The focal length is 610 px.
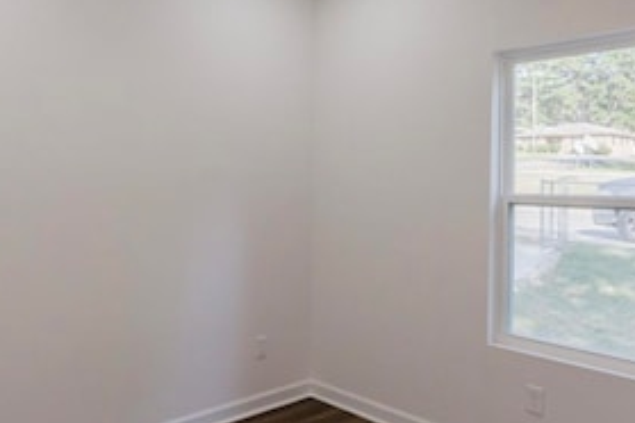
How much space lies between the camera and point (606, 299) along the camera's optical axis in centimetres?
285

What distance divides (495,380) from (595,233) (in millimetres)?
870

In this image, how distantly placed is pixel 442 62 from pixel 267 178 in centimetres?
123

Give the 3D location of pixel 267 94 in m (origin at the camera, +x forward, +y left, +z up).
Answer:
(3.69, 0.31, 0.72)

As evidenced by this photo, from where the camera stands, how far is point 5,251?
264 cm

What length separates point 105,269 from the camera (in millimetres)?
2989

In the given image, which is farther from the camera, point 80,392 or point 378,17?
point 378,17

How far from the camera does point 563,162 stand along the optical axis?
9.77ft

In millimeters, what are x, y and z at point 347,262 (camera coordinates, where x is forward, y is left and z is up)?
(3826, -172, -307)

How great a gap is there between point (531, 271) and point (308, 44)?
1952 mm

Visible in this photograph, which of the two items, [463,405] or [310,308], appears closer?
[463,405]

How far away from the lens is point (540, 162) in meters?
3.06

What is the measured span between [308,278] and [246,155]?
94cm

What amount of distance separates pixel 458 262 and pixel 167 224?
1.55 m

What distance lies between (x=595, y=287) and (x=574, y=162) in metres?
0.58

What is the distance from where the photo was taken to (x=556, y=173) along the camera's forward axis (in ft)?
9.86

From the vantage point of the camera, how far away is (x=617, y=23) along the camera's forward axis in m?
2.64

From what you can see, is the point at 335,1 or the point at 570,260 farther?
the point at 335,1

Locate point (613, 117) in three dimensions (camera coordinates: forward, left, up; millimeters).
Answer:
(2794, -1315, 431)

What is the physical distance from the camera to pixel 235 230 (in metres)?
3.56

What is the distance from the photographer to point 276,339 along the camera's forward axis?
3.84m
